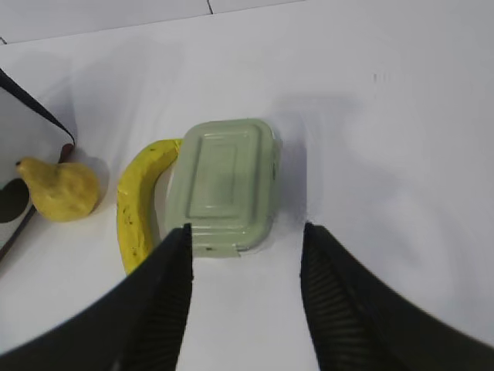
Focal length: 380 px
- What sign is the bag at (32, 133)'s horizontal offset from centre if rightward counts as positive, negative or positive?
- Negative.
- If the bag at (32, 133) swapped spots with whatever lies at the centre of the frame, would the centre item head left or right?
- Left.
